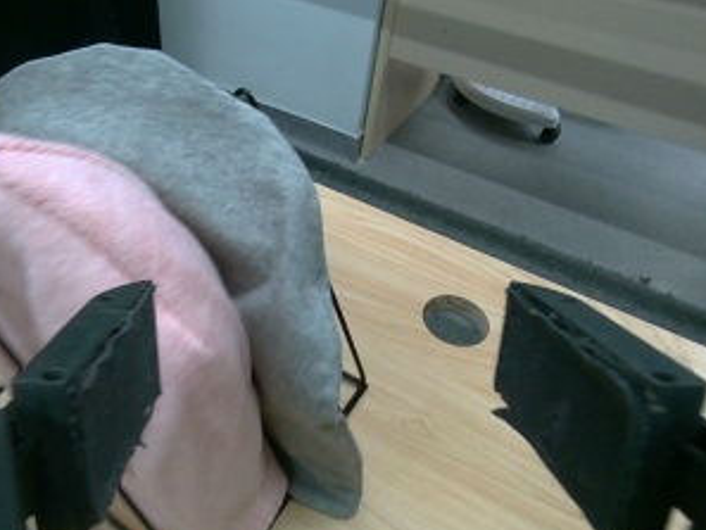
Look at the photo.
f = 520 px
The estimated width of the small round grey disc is 0.05 metres.
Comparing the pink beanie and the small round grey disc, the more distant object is the small round grey disc.
